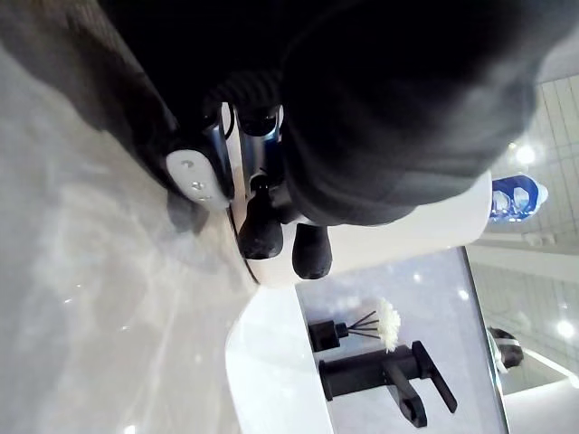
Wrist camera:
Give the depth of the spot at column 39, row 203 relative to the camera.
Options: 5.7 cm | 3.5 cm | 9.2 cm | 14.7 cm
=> 5.7 cm
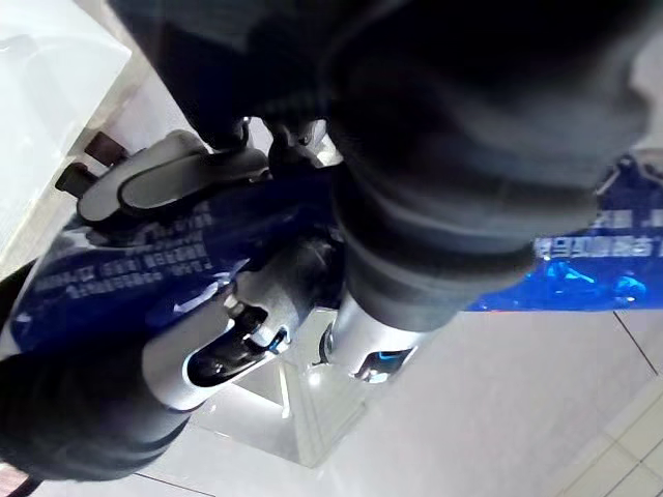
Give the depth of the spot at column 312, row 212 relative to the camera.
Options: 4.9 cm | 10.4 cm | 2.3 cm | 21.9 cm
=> 10.4 cm
